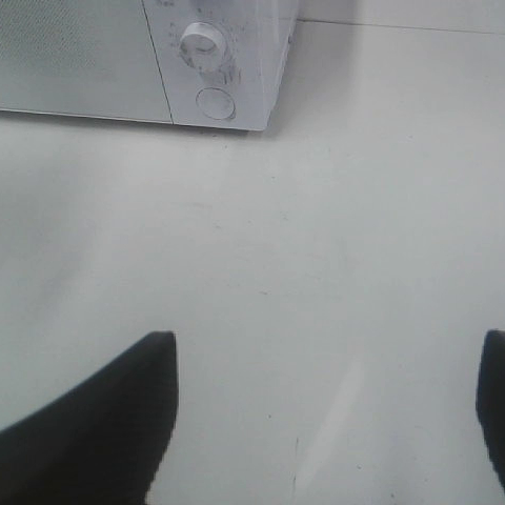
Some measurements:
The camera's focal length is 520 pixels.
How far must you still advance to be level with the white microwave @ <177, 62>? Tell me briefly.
Estimated 391 mm.
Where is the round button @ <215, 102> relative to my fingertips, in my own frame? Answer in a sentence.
Head 100 mm left, 9 mm up and 409 mm forward.
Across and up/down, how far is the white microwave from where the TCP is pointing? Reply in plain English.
127 mm left and 46 mm up to line up with the white microwave.
